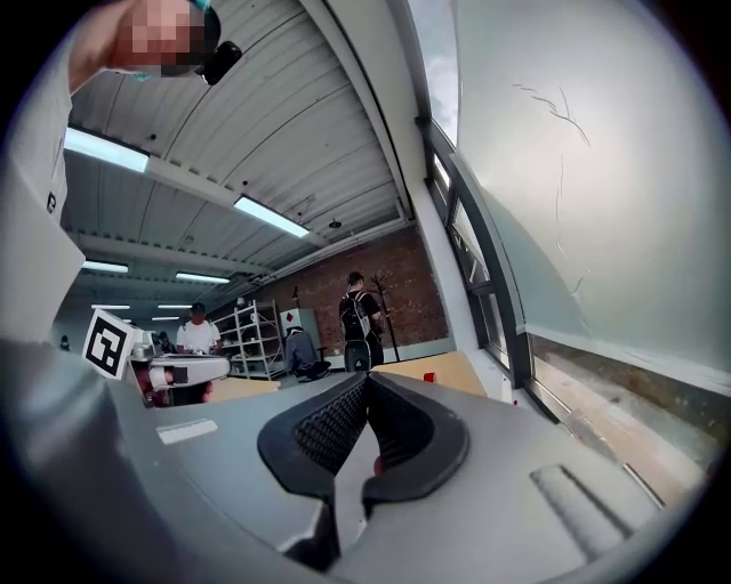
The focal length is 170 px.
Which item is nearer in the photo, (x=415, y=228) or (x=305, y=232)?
(x=305, y=232)

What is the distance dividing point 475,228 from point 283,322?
3.640m

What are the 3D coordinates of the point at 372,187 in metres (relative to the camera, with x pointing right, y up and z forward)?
(0.098, 1.557, 2.440)

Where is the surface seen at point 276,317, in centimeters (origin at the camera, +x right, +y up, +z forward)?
(-239.2, -78.6, 427.5)

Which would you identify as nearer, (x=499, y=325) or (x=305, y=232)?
(x=499, y=325)

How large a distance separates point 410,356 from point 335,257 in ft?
8.506

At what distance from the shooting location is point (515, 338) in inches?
32.59

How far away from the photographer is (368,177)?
2189 mm

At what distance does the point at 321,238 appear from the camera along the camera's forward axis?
138.98 inches

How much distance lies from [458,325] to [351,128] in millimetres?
2429

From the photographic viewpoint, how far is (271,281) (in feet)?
14.244

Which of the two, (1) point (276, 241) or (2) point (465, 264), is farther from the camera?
(1) point (276, 241)

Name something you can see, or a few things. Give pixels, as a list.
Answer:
- tape [427, 374]

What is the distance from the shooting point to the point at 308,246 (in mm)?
3903

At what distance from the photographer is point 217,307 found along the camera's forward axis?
16.979ft

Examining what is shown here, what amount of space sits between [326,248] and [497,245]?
9.754ft

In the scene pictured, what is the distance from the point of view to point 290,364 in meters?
2.593

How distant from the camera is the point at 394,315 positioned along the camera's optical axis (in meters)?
3.236
